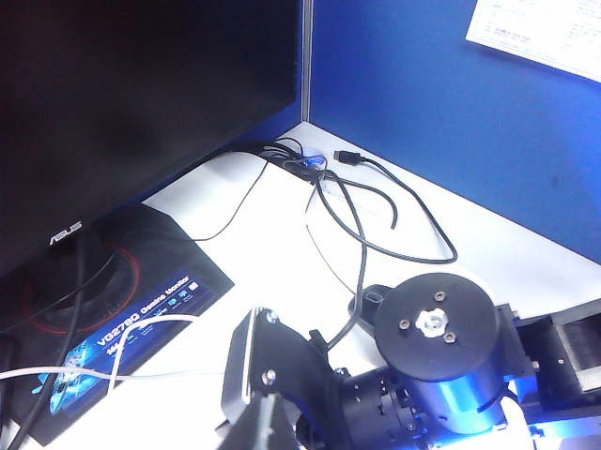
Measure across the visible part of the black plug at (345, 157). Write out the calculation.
Actual size ~ 5.4 cm
Edges: (335, 156), (364, 160)
Apparent size = sqrt((364 - 335)**2 + (160 - 156)**2) = 29 px
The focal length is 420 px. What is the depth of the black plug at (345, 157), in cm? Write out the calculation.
Depth = focal length * actual size / apparent size = 420 * 5.4 / 29 = 78.2 cm
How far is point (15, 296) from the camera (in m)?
0.471
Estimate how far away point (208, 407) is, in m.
0.414
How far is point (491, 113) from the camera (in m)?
0.599
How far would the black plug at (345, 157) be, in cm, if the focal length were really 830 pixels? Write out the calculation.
Depth = focal length * actual size / apparent size = 830 * 5.4 / 29 = 154.6 cm
